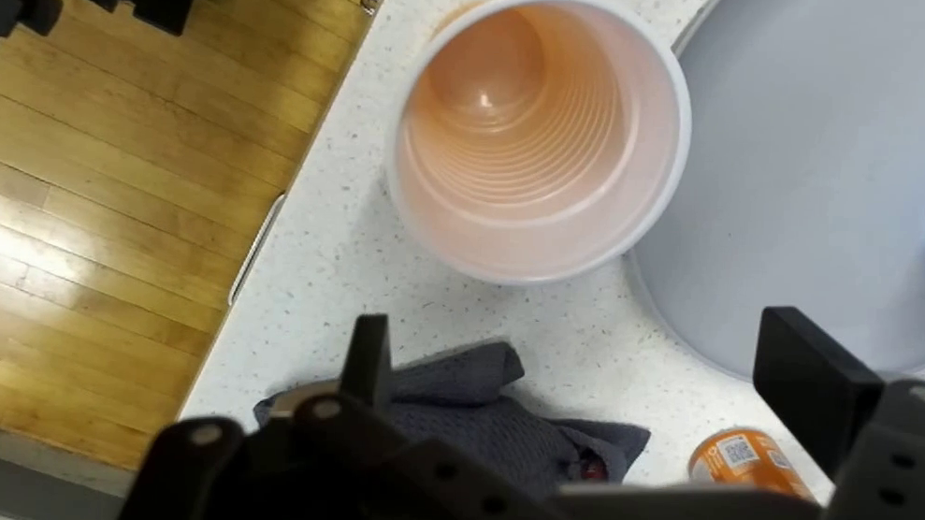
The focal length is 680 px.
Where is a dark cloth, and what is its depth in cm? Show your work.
Location: (485, 422)
Endpoints: (406, 365), (629, 469)
Span in pixels = sqrt((629 - 406)^2 + (469 - 365)^2) = 246 px
True span ≈ 13.4 cm
Depth = focal length * true span / span in pixels = 680 * 13.4 / 246 = 37.0 cm
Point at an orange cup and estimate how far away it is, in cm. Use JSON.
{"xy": [537, 138], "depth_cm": 29.6}
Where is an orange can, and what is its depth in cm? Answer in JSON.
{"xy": [747, 459], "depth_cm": 40.0}
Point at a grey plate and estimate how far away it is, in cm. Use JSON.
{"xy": [823, 138], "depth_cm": 33.6}
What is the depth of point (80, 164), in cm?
119.9
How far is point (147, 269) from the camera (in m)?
1.307
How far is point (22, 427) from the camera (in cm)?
145.5
